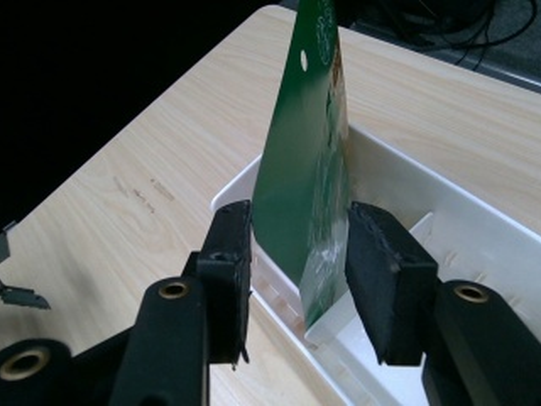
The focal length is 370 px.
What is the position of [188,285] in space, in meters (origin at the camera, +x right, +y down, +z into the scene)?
(-0.015, 0.015, 0.068)

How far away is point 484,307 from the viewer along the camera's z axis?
64mm

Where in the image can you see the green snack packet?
[310, 159]

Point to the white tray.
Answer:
(487, 246)

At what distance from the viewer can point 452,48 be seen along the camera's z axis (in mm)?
1289

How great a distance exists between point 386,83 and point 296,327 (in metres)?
0.284

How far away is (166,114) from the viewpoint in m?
0.501

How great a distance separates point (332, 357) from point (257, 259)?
10.9 centimetres

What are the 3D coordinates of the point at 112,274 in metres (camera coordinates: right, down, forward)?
(-0.172, 0.078, 0.396)

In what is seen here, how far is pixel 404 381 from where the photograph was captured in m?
0.270

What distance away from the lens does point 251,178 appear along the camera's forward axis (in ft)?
0.974

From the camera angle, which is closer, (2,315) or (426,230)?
(426,230)

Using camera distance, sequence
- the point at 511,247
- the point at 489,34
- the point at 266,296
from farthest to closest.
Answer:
the point at 489,34 → the point at 266,296 → the point at 511,247

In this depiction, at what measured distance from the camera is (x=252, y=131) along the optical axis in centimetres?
43.9

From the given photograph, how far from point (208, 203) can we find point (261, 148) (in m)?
0.088

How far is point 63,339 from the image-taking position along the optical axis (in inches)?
14.78

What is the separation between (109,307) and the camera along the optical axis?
378mm

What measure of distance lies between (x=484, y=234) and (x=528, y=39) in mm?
1330

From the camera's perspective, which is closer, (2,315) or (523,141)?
(523,141)
